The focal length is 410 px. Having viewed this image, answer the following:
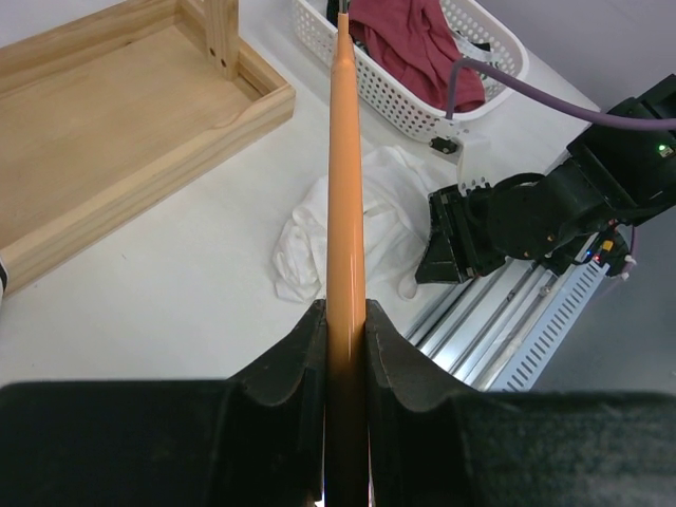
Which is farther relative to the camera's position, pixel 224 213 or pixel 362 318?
pixel 224 213

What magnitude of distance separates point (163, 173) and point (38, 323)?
0.20 metres

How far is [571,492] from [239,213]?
496 millimetres

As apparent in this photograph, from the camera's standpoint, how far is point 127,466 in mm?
30

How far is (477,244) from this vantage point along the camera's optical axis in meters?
0.42

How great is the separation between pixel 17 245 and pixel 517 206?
44.3 cm

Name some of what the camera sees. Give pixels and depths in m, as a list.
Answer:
- bar (345, 190): 0.135 m

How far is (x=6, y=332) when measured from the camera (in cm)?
39.8

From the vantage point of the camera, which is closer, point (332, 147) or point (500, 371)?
point (332, 147)

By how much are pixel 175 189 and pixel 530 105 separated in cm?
58.1

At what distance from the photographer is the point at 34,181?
1.493ft

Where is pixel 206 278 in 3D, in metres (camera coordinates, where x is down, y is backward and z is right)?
(0.027, -0.460, -0.153)

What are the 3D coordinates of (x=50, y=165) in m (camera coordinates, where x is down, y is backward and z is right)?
(-0.102, -0.466, -0.335)

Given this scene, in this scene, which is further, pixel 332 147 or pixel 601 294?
pixel 601 294

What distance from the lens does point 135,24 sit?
0.54 metres

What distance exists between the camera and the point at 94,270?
43.7 centimetres

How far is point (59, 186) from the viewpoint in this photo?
1.507 ft

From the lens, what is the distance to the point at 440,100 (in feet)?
1.88
